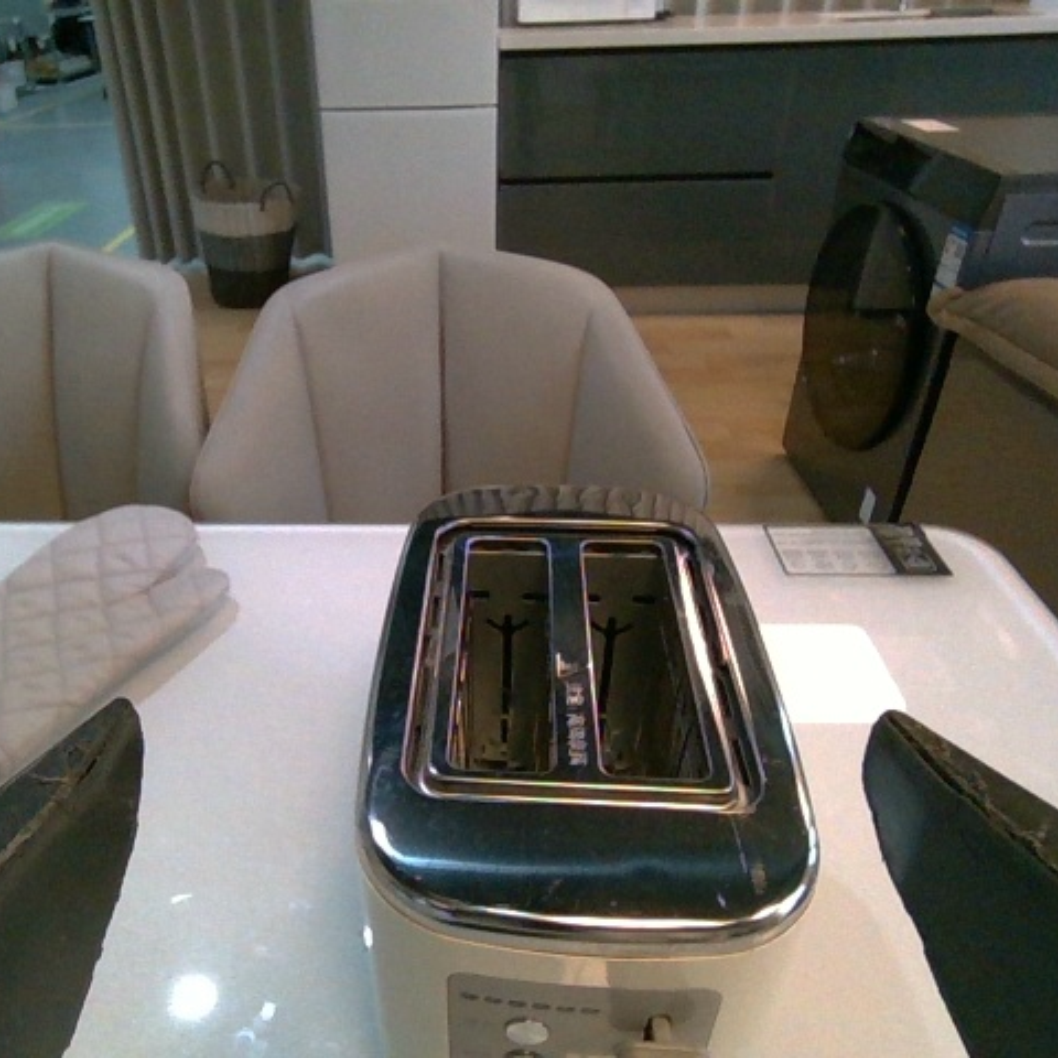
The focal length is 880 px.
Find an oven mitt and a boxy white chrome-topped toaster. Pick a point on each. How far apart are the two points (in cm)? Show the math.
Oven mitt: pixel (113, 589), depth ≈ 66.1 cm
Boxy white chrome-topped toaster: pixel (589, 832), depth ≈ 27.7 cm
Offset across the image ≈ 29.4 cm
Depth offset = 66.1 - 27.7 = 38.4 cm
Total distance = sqrt(offset across the image^2 + depth offset^2) = sqrt(29.4^2 + 38.4^2) = 48.4 cm
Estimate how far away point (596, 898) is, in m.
0.261
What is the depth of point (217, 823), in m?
0.514
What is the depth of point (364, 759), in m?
0.308
